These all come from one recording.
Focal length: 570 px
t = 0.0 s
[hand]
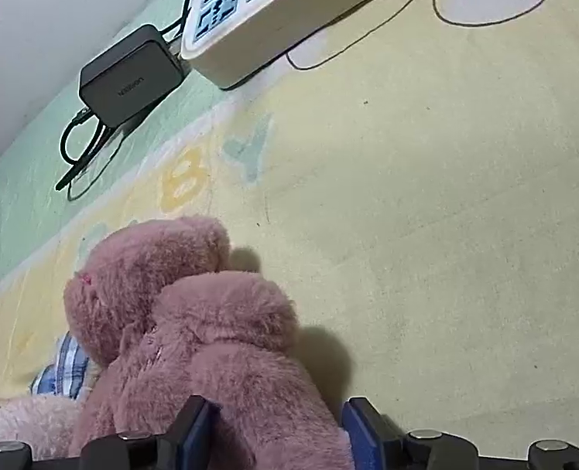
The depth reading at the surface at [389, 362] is 168 mm.
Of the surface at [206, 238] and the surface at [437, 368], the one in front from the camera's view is the surface at [437, 368].
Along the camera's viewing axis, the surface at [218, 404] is 144 mm out.
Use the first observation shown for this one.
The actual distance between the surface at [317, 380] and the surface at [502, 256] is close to 70 mm.
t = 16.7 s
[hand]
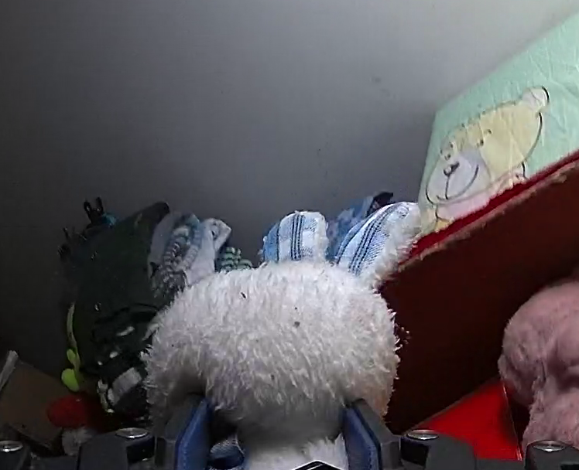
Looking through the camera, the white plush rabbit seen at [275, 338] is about 135 mm away.
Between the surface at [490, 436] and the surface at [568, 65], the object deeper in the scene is the surface at [568, 65].
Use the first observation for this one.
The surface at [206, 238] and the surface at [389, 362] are 76 mm apart.
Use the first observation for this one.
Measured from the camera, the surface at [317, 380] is 183 mm away.
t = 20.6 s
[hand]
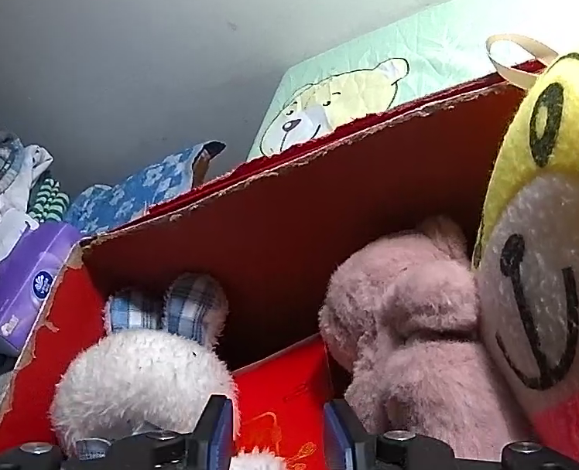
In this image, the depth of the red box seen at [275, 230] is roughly 252 mm.
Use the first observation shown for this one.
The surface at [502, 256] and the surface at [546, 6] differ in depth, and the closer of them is the surface at [502, 256].
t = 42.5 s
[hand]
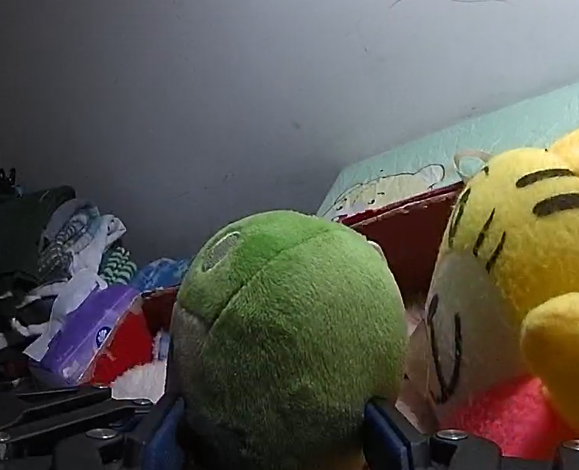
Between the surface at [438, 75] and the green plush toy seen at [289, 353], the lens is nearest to the green plush toy seen at [289, 353].
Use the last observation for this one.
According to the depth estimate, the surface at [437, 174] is 585 mm from the camera.
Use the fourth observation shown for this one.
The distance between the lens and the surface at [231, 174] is 838 mm.
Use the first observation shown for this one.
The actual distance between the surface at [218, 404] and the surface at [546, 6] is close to 182 mm.
